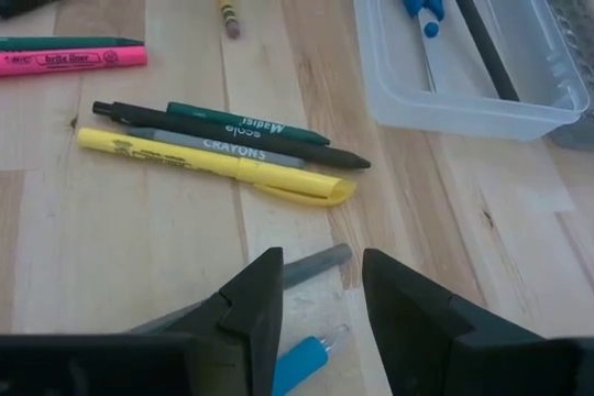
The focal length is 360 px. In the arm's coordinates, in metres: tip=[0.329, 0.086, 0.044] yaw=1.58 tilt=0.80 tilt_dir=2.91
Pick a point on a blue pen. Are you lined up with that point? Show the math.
Blue pen: at (301, 358)
Where the gripper would land if lowered straight down: (282, 293)
Offset right in the picture ≈ 0.007 m
Offset up in the picture ≈ -0.027 m
Picture right, in the arm's axes = (cos(yaw), sin(yaw)) = (cos(1.58), sin(1.58)) = (-0.009, 1.000)
Picture up, in the arm's axes = (-sin(yaw), cos(yaw)) = (-1.000, -0.009)
Move = offset right * picture right + offset up * picture up = 0.007 * (-0.009, 1.000) + (-0.027) * (-1.000, -0.009) = (0.027, 0.007) m
New position = tip + move = (0.329, 0.086) + (0.027, 0.007) = (0.356, 0.093) m
Distance to move = sqrt(0.027^2 + 0.007^2) = 0.028 m
Lined up (within 0.02 m)? 0.028 >= 0.02, so no
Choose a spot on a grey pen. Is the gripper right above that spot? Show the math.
Grey pen: at (317, 262)
Where the gripper would land if lowered straight down: (282, 293)
Offset right in the picture ≈ 0.017 m
Offset up in the picture ≈ 0.015 m
Picture right, in the arm's axes = (cos(yaw), sin(yaw)) = (cos(1.58), sin(1.58)) = (-0.009, 1.000)
Picture up, in the arm's axes = (-sin(yaw), cos(yaw)) = (-1.000, -0.009)
Move = offset right * picture right + offset up * picture up = 0.017 * (-0.009, 1.000) + 0.015 * (-1.000, -0.009) = (-0.015, 0.017) m
New position = tip + move = (0.329, 0.086) + (-0.015, 0.017) = (0.314, 0.103) m
Distance to move = sqrt((-0.015)^2 + 0.017^2) = 0.023 m
Lined up (within 0.02 m)? 0.023 >= 0.02, so no
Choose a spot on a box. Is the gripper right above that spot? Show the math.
Box: at (465, 105)
Where the gripper would land if lowered straight down: (282, 293)
Offset right in the picture ≈ 0.091 m
Offset up in the picture ≈ 0.095 m
Picture right, in the arm's axes = (cos(yaw), sin(yaw)) = (cos(1.58), sin(1.58)) = (-0.009, 1.000)
Picture up, in the arm's axes = (-sin(yaw), cos(yaw)) = (-1.000, -0.009)
Move = offset right * picture right + offset up * picture up = 0.091 * (-0.009, 1.000) + 0.095 * (-1.000, -0.009) = (-0.096, 0.090) m
New position = tip + move = (0.329, 0.086) + (-0.096, 0.090) = (0.233, 0.176) m
Distance to move = sqrt((-0.096)^2 + 0.090^2) = 0.132 m
Lined up (within 0.02 m)? 0.132 >= 0.02, so no
